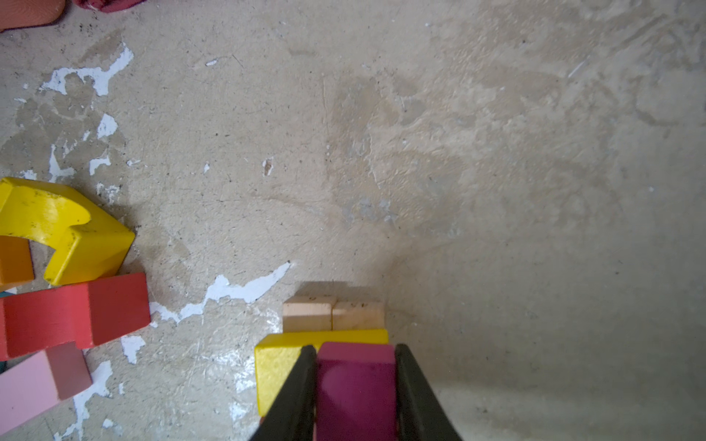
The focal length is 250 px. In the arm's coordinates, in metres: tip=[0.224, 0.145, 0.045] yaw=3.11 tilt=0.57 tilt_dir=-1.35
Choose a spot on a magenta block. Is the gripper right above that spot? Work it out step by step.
Magenta block: pixel (355, 393)
Spot straight below the gripper: (349, 361)
Gap right in the picture ≈ 0.003 m
Gap up in the picture ≈ -0.007 m
Picture right, in the arm's axes = (cos(yaw), sin(yaw)) = (cos(3.11), sin(3.11)) = (-1.000, 0.032)
Picture up, in the arm's axes = (-sin(yaw), cos(yaw)) = (-0.032, -1.000)
Move = gap right × picture right + gap up × picture up = 0.003 × (-1.000, 0.032) + (-0.007) × (-0.032, -1.000) = (-0.003, 0.007) m
Target = tip + move = (0.224, 0.145) + (-0.003, 0.007) = (0.221, 0.152) m
Distance to move = √((-0.003)² + 0.007²) = 0.008 m
Lined up (within 0.02 m)? 0.008 < 0.02, so yes
